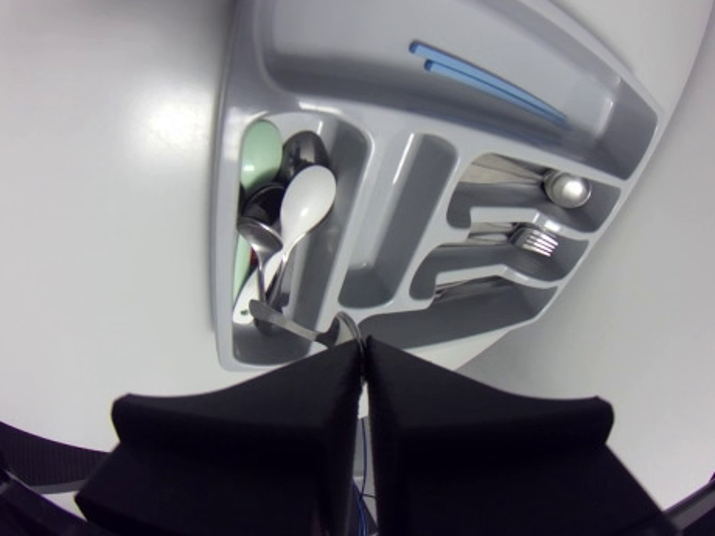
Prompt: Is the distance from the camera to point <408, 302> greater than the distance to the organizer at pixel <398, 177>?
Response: yes

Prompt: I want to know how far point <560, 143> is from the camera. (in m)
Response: 0.250 m

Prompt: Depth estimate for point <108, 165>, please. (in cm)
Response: 14.1 cm

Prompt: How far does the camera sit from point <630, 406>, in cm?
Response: 44.1 cm

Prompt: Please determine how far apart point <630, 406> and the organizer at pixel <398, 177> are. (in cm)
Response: 58.1 cm

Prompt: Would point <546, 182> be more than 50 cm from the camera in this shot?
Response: no

